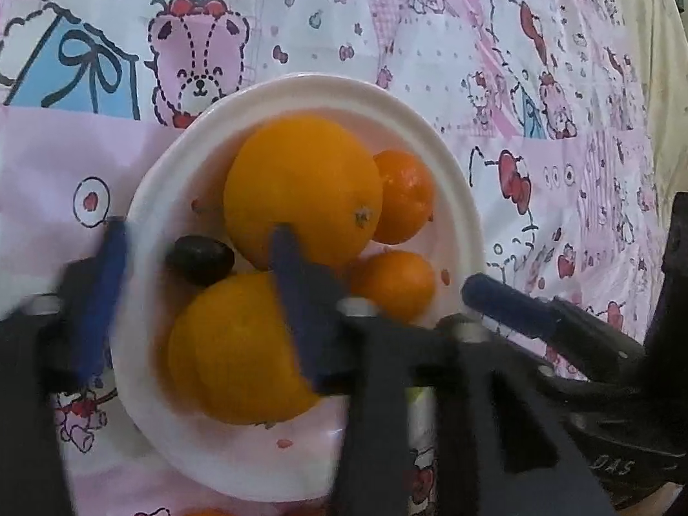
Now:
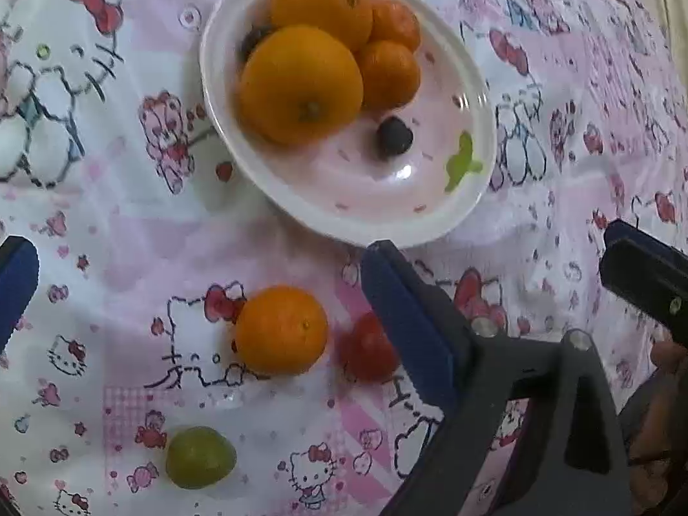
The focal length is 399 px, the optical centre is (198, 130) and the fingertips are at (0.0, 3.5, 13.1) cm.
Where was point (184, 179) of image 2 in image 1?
[96, 433]
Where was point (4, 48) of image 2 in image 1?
out of view
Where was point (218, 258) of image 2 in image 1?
[140, 496]
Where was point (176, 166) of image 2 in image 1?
[84, 422]
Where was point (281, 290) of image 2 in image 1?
[210, 514]
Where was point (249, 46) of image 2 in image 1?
[190, 270]
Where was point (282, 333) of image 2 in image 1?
out of view
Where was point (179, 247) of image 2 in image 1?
[97, 492]
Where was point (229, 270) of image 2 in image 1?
[152, 503]
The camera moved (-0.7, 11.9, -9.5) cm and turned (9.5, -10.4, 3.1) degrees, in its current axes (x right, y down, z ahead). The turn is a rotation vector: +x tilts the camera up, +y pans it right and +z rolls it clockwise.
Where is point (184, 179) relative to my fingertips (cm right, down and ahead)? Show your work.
In image 1: (96, 433)
Lens distortion: too large to triangulate
Depth ≈ 20.0 cm
Right of the camera = (x - centre x) * depth / focal length = (184 - 198) * 20.0 / 399 = -0.7 cm
Down from the camera = (y - centre y) * depth / focal length = (179 - 130) * 20.0 / 399 = 2.5 cm
Offset = (right, down, depth) - fingertips = (-0.7, 2.5, 20.0) - (0.0, 3.5, 13.1) = (-0.7, -1.0, 6.9) cm
Between the fingers? no
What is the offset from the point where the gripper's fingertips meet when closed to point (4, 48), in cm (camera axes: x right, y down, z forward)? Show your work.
In image 1: out of view, so can't triangulate
Depth ≈ 19.5 cm
Right of the camera ≈ -10.5 cm
Down from the camera ≈ -4.5 cm
Offset = (right, down, depth) - fingertips = (-10.5, -4.5, 19.5) - (0.0, 3.5, 13.1) = (-10.5, -8.0, 6.4) cm
Between the fingers? no
